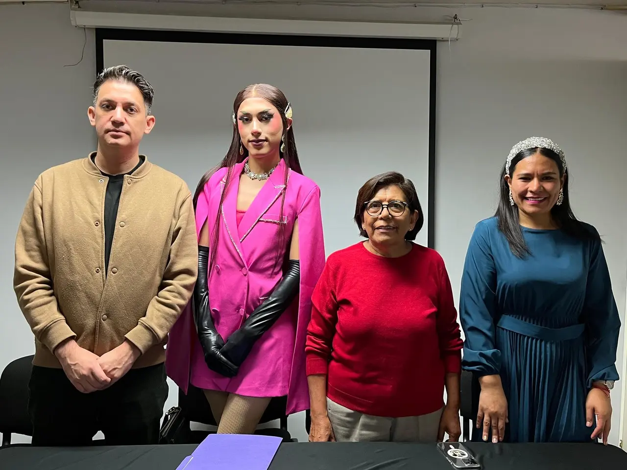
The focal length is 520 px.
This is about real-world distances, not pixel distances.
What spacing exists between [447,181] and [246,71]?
4.16 ft

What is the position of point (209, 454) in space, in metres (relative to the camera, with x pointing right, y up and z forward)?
(-0.26, -0.54, 1.28)

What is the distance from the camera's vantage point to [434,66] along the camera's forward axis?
284cm

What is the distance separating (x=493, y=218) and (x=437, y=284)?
0.29 meters

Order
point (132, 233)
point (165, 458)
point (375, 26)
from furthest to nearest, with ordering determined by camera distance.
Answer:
point (375, 26)
point (132, 233)
point (165, 458)

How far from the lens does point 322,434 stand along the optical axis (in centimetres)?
153

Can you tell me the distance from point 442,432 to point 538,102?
2112mm

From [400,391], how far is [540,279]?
52 cm

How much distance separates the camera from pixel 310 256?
1693mm

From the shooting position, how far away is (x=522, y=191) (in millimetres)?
1546

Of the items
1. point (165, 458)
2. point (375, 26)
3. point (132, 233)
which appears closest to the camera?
point (165, 458)

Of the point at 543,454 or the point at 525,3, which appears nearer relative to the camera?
the point at 543,454

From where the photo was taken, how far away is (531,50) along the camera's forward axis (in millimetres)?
2893

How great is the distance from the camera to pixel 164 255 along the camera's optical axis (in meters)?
1.55

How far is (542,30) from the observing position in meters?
2.89

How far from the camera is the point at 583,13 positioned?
290cm

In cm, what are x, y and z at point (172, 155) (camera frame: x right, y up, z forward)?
(-77, 43, 281)

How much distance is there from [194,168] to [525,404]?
2.01 m

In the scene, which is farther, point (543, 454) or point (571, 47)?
point (571, 47)

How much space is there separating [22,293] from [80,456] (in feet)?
1.63

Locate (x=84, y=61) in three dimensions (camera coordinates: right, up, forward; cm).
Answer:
(-122, 93, 276)

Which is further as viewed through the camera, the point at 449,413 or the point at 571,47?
the point at 571,47

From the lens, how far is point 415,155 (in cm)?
287
